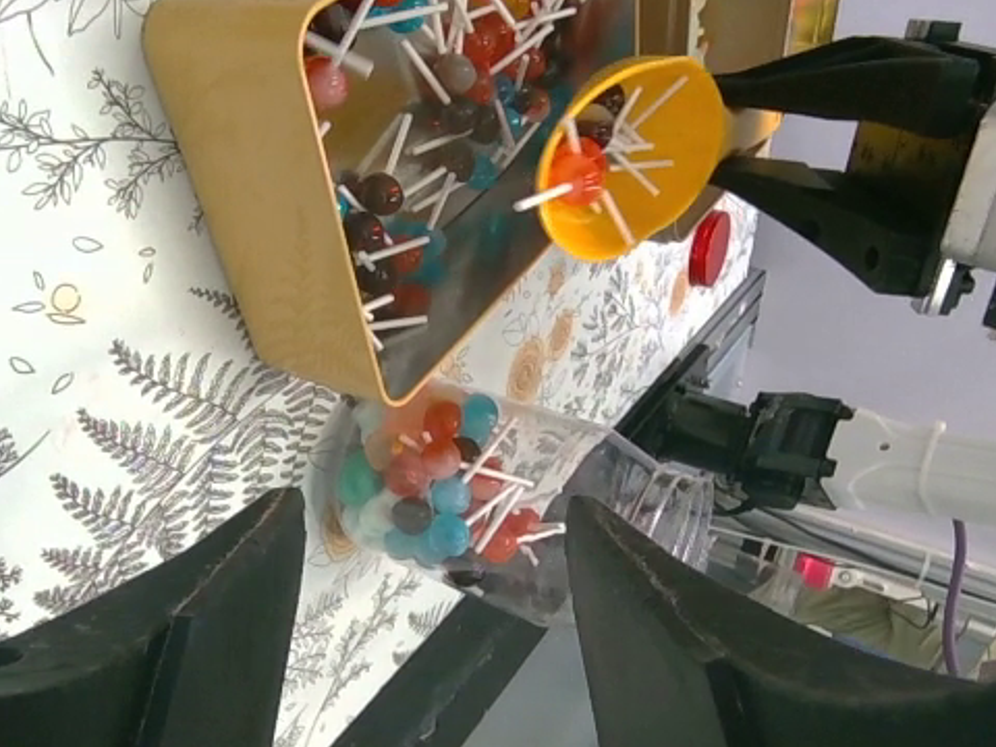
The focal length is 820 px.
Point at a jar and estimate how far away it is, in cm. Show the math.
Location: (453, 482)
Endpoints: (485, 600), (552, 414)
Apparent size = sqrt((552 - 485)**2 + (600 - 414)**2) = 198 px
Physical size ~ 7.0 cm
Distance = focal length * physical size / apparent size = 820 * 7.0 / 198 = 29.0 cm
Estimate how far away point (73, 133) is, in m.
0.187
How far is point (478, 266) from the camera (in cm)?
31.6
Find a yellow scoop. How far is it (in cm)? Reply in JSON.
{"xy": [685, 129], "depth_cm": 29.7}
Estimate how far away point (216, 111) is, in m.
0.194
